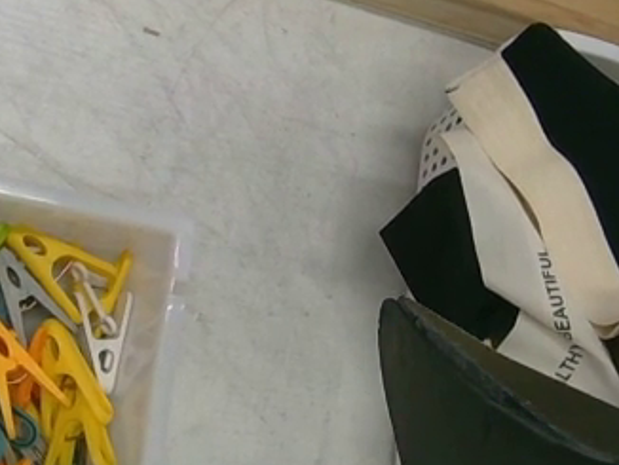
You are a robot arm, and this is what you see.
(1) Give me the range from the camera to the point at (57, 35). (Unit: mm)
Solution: 405
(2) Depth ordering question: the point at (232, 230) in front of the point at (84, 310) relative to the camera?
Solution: Nope.
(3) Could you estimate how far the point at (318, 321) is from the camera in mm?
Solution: 466
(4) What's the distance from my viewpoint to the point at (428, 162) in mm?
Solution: 491
